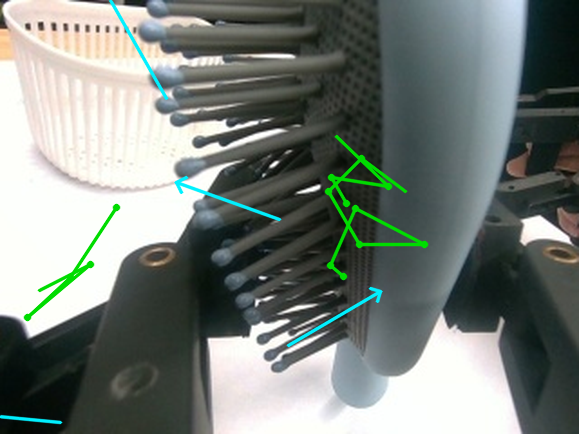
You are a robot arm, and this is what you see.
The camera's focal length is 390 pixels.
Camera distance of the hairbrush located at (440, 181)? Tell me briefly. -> Estimated at 5.3 cm.
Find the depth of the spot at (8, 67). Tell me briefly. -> I'd estimate 35.0 cm.
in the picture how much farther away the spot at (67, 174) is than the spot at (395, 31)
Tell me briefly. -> That's about 23.2 cm.
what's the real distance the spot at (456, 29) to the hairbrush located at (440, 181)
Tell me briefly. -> They're about 1.9 cm apart.
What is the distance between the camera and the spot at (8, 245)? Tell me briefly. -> Looks like 23.1 cm.
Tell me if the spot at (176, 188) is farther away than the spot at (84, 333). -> Yep.
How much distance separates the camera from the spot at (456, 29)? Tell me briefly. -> About 4.3 cm from the camera.
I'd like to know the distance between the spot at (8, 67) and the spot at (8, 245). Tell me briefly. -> That's roughly 20.2 cm.
